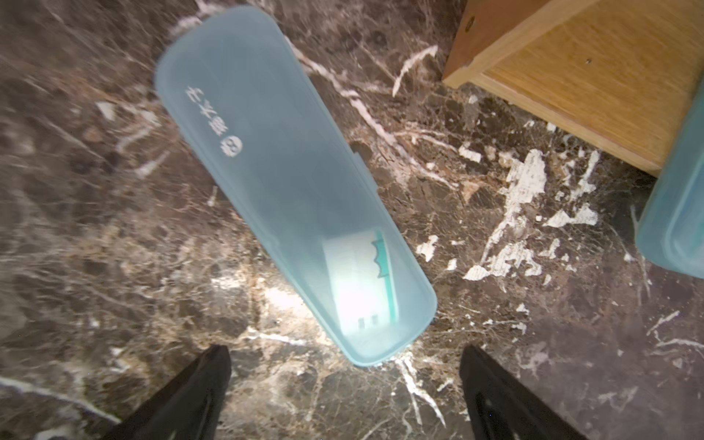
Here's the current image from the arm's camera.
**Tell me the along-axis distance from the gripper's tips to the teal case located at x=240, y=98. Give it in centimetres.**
9.0 cm.

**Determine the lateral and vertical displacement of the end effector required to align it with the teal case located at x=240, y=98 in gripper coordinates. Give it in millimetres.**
Left 58 mm / up 82 mm.

